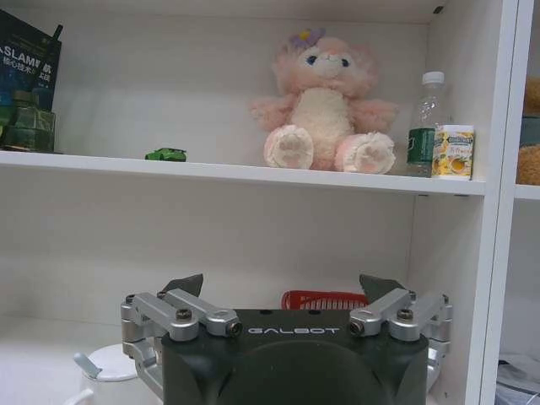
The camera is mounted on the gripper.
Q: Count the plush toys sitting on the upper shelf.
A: One plush toy
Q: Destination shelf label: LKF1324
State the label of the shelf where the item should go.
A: The item should go to the shelf labelled LKF1324.
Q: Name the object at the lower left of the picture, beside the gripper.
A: It is a white mug with a lid.
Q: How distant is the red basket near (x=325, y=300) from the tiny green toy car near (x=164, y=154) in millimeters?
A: Estimated: 422 millimeters.
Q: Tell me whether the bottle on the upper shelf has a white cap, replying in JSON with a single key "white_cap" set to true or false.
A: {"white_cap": true}
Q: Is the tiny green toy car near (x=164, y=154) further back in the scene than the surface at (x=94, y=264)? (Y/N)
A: N
